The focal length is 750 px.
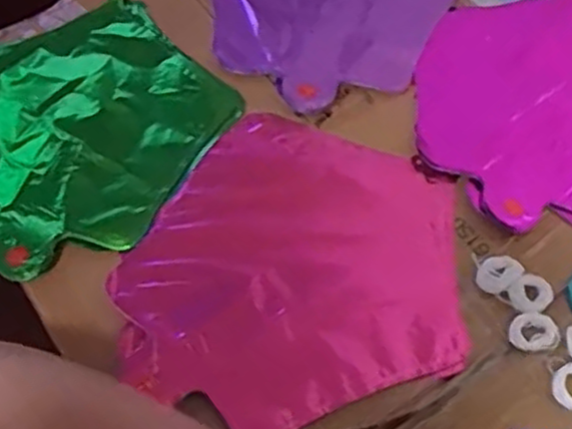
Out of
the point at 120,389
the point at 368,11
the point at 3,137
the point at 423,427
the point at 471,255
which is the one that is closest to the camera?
the point at 120,389

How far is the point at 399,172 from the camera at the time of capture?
22.70 inches

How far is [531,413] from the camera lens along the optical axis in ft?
1.571

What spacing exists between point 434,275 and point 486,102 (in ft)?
0.553

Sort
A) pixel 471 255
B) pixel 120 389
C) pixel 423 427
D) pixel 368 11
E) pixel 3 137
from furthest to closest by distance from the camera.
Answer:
pixel 368 11 > pixel 3 137 > pixel 471 255 > pixel 423 427 > pixel 120 389

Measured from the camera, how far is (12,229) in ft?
1.734

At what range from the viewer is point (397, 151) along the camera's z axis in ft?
1.927

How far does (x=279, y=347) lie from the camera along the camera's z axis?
496 mm

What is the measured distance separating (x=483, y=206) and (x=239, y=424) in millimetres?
242

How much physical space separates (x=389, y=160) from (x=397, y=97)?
6.2cm

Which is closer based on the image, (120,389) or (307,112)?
(120,389)

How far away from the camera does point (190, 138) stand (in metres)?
0.587

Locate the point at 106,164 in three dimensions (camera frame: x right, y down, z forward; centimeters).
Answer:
(-13.7, -3.8, 56.9)

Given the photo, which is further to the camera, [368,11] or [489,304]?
[368,11]

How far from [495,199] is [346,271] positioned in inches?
5.23

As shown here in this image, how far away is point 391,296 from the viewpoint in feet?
1.690

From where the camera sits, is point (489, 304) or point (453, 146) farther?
point (453, 146)

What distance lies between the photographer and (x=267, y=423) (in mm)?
472

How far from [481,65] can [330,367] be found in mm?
301

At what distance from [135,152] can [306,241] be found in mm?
154

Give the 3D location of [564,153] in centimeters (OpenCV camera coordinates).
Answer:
(21.6, -4.7, 58.6)

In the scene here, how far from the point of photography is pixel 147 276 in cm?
52.0

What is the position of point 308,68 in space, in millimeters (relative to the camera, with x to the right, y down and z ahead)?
(18, -121, 618)
